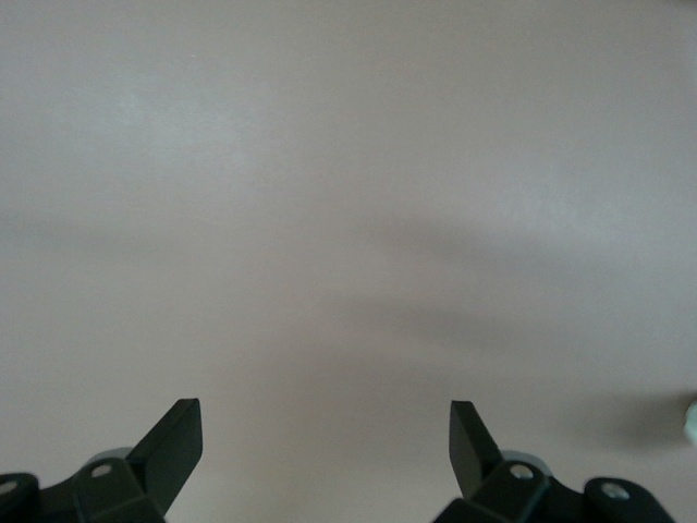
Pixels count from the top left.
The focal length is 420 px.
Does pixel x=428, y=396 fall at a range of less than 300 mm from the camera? no
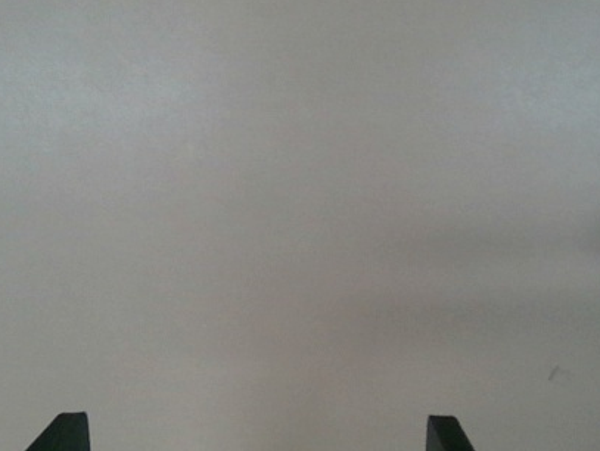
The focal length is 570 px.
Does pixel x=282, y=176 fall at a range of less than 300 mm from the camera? no
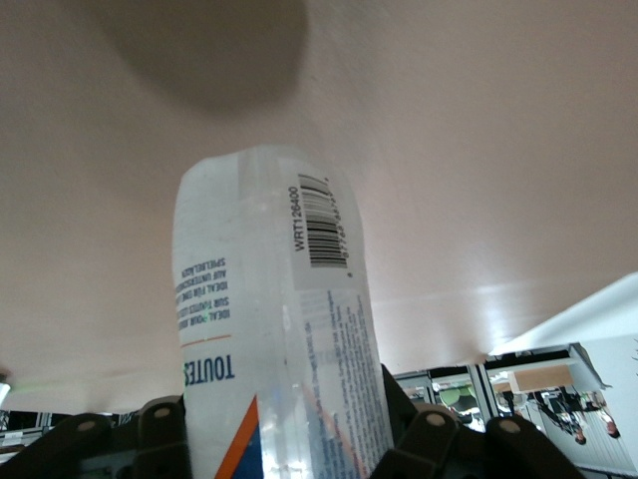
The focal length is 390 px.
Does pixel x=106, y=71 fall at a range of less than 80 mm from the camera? no
